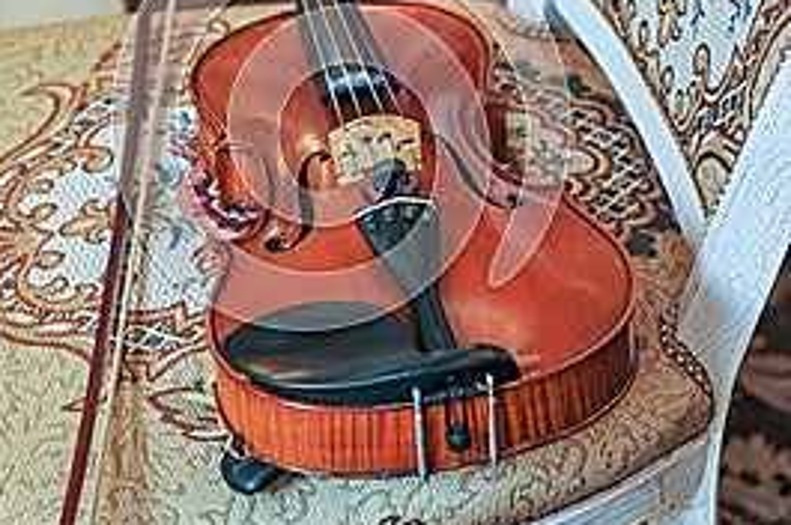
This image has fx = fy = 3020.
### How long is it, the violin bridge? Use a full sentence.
Measured end to end, the violin bridge is approximately 0.05 m.

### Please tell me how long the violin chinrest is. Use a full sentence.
The real-world length of the violin chinrest comes to approximately 0.15 m.

